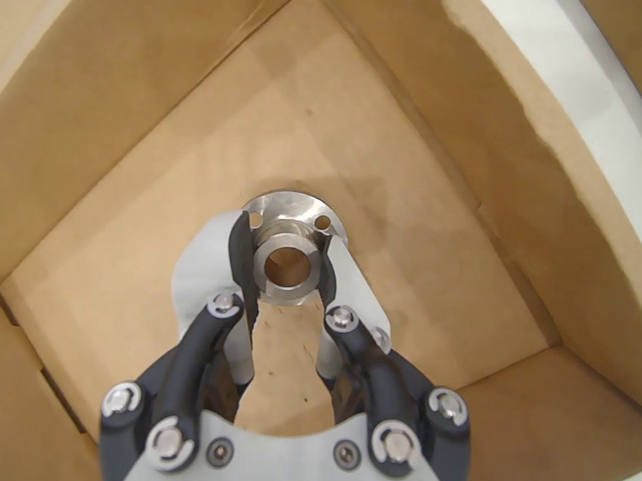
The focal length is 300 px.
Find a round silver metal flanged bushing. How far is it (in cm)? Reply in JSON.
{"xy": [291, 225], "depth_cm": 13.0}
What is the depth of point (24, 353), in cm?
20.9
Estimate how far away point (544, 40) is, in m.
0.118
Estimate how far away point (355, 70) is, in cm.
13.3
